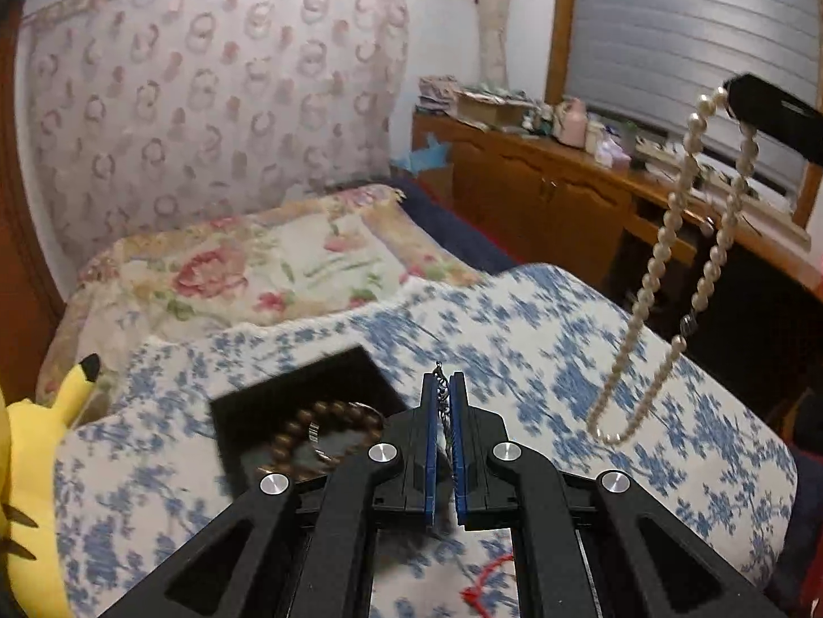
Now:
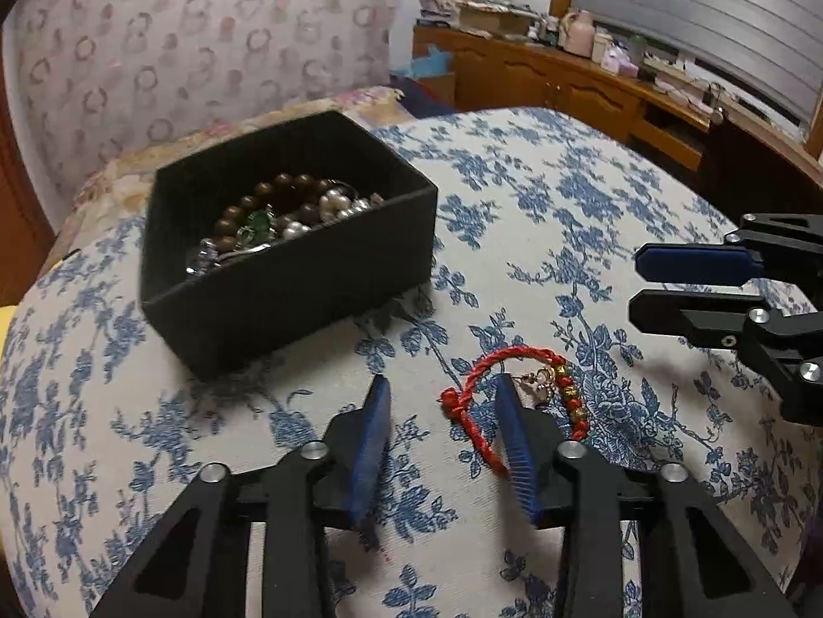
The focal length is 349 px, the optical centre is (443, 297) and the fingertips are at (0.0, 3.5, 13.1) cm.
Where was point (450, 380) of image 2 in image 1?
[467, 579]
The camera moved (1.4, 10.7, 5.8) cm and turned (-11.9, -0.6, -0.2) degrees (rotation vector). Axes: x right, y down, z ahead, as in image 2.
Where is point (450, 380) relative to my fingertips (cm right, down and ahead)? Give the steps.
In image 1: (467, 579)
Lens distortion: too large to triangulate
Depth by eye ≈ 14.6 cm
Right of the camera = (x - centre x) · depth / focal length = (450 - 443) · 14.6 / 349 = 0.3 cm
Down from the camera = (y - centre y) · depth / focal length = (380 - 297) · 14.6 / 349 = 3.5 cm
Offset = (right, down, depth) - fingertips = (0.3, 3.5, 14.6) - (0.0, 3.5, 13.1) = (0.3, 0.0, 1.5) cm
Between the fingers? maybe
